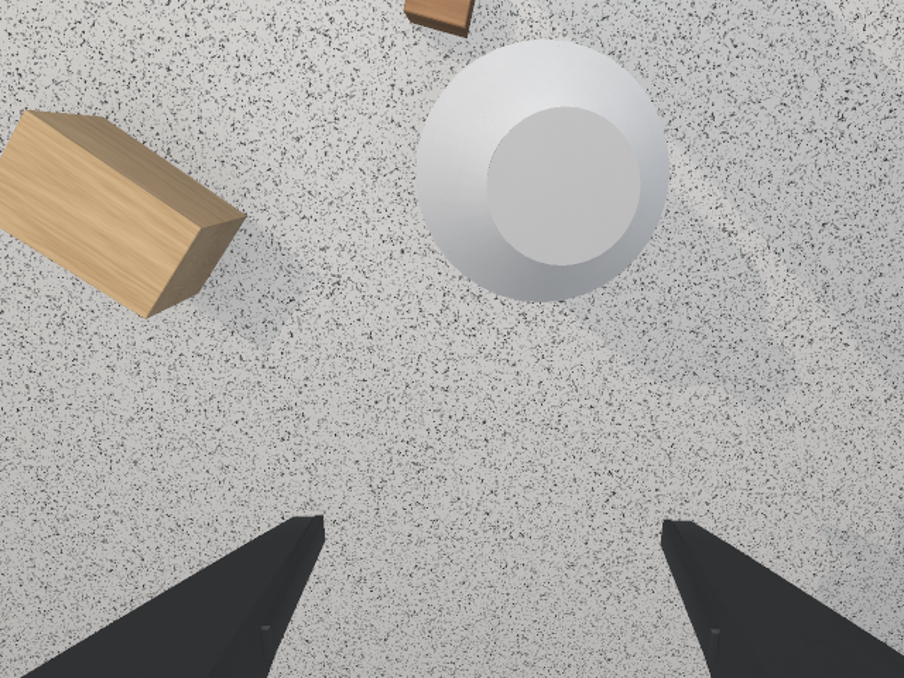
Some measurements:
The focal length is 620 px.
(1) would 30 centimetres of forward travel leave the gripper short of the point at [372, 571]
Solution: No
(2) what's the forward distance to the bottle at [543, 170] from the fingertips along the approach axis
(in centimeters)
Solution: 2.8
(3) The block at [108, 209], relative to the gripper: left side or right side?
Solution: left
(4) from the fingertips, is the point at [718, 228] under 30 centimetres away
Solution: Yes
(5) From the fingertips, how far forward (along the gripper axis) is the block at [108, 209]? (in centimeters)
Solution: 13.7
